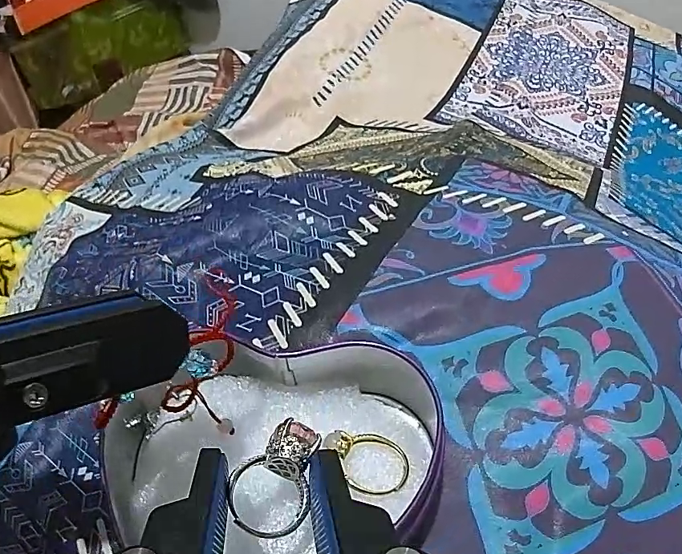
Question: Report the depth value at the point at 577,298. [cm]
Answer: roughly 17.9 cm

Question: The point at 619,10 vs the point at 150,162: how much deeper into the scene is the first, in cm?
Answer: roughly 16.4 cm

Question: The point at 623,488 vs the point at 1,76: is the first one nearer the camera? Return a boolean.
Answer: true

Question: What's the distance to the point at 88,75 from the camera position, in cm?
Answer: roughly 127.9 cm

